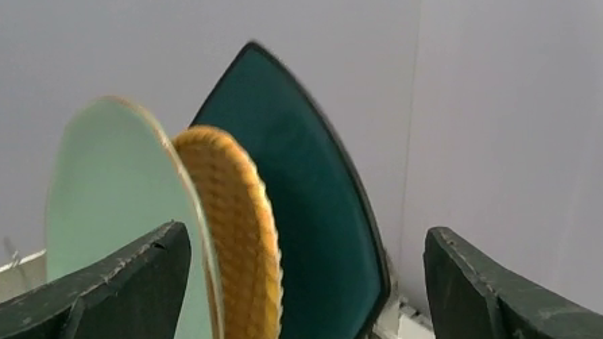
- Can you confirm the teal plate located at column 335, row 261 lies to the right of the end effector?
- Yes
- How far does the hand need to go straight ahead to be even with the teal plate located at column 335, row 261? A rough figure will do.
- About 2 inches
